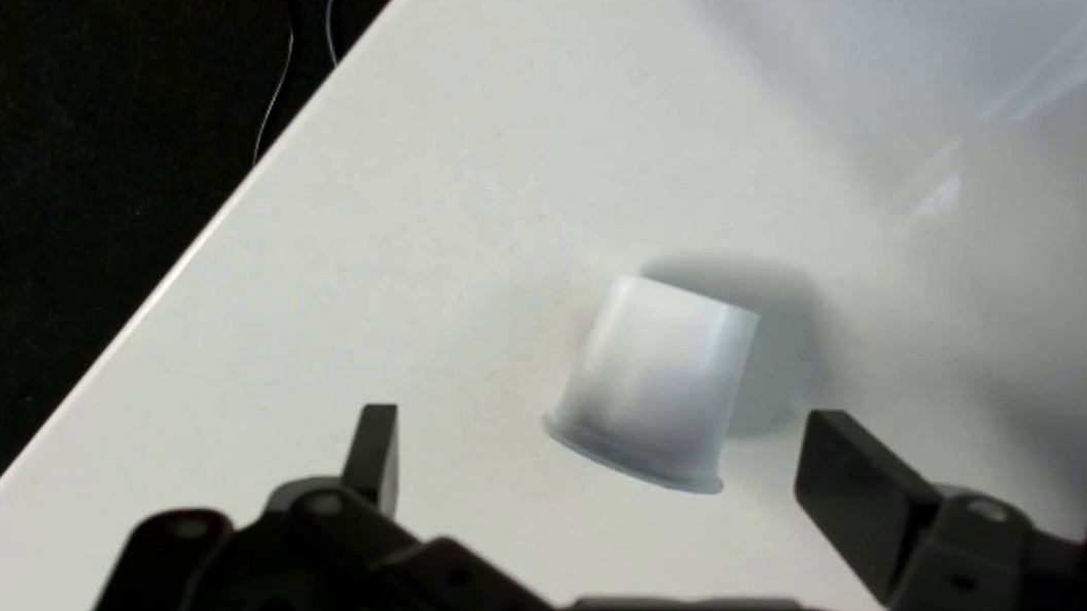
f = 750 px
Q1. Would the small white cup go between two walls 5 cm apart?
A1. yes

